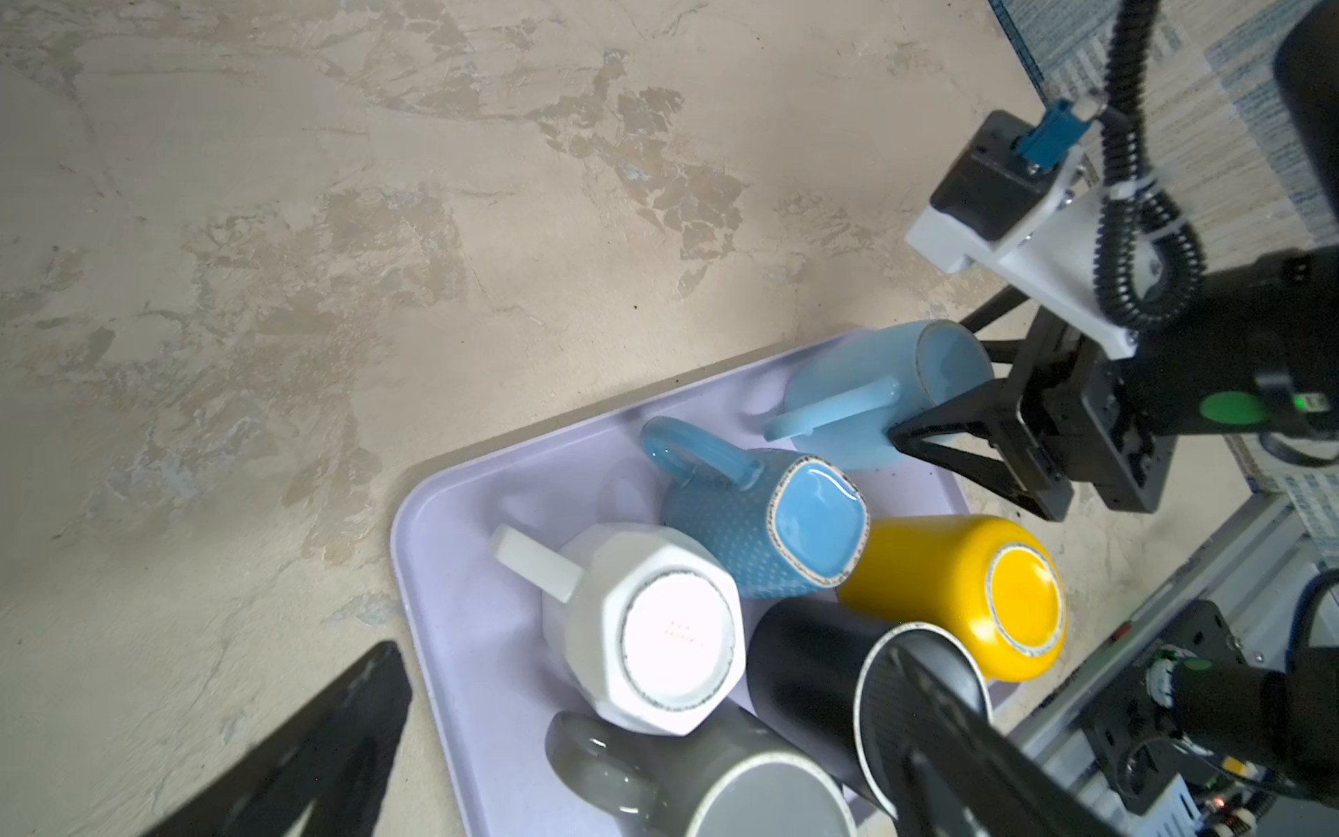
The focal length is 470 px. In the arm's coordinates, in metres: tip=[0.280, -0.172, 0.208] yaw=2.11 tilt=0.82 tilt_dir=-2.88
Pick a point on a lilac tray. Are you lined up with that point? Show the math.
Lilac tray: pixel (579, 478)
Where the gripper would land if lowered vertically: (582, 624)
Error right in the image ≈ 0.010 m
Error up in the image ≈ 0.067 m
Image right, in the arm's axes = (cos(yaw), sin(yaw)) = (cos(2.11), sin(2.11)) = (-0.513, 0.858)
Image up, in the arm's axes = (-sin(yaw), cos(yaw)) = (-0.858, -0.513)
Move = error right × image right + error up × image up = 0.010 × (-0.513, 0.858) + 0.067 × (-0.858, -0.513) = (-0.063, -0.026) m
Target = tip + move = (0.280, -0.172) + (-0.063, -0.026) = (0.217, -0.198) m
Length of the move = √((-0.063)² + (-0.026)²) = 0.068 m
Lined up (within 0.02 m)? 0.068 ≥ 0.02, so no
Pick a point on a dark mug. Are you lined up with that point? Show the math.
Dark mug: pixel (816, 649)
Where the gripper would land if lowered vertically: (582, 624)
Error right in the image ≈ 0.129 m
Error up in the image ≈ -0.020 m
Image right, in the arm's axes = (cos(yaw), sin(yaw)) = (cos(2.11), sin(2.11)) = (-0.513, 0.858)
Image up, in the arm's axes = (-sin(yaw), cos(yaw)) = (-0.858, -0.513)
Move = error right × image right + error up × image up = 0.129 × (-0.513, 0.858) + (-0.020) × (-0.858, -0.513) = (-0.049, 0.121) m
Target = tip + move = (0.280, -0.172) + (-0.049, 0.121) = (0.231, -0.051) m
Length of the move = √((-0.049)² + 0.121²) = 0.131 m
Lined up (within 0.02 m)? 0.131 ≥ 0.02, so no
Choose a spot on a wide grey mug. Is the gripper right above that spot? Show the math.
Wide grey mug: pixel (713, 782)
Where the gripper would land if lowered vertically: (582, 624)
Error right in the image ≈ 0.046 m
Error up in the image ≈ -0.048 m
Image right, in the arm's axes = (cos(yaw), sin(yaw)) = (cos(2.11), sin(2.11)) = (-0.513, 0.858)
Image up, in the arm's axes = (-sin(yaw), cos(yaw)) = (-0.858, -0.513)
Move = error right × image right + error up × image up = 0.046 × (-0.513, 0.858) + (-0.048) × (-0.858, -0.513) = (0.018, 0.064) m
Target = tip + move = (0.280, -0.172) + (0.018, 0.064) = (0.298, -0.108) m
Length of the move = √(0.018² + 0.064²) = 0.066 m
Lined up (within 0.02 m)? 0.066 ≥ 0.02, so no
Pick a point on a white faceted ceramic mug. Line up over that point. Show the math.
White faceted ceramic mug: pixel (644, 623)
Where the gripper would land if lowered vertically: (582, 624)
Error right in the image ≈ 0.019 m
Error up in the image ≈ 0.001 m
Image right, in the arm's axes = (cos(yaw), sin(yaw)) = (cos(2.11), sin(2.11)) = (-0.513, 0.858)
Image up, in the arm's axes = (-sin(yaw), cos(yaw)) = (-0.858, -0.513)
Move = error right × image right + error up × image up = 0.019 × (-0.513, 0.858) + 0.001 × (-0.858, -0.513) = (-0.011, 0.016) m
Target = tip + move = (0.280, -0.172) + (-0.011, 0.016) = (0.269, -0.156) m
Length of the move = √((-0.011)² + 0.016²) = 0.019 m
Already lined up (within 0.02 m)? 0.019 < 0.02, so yes
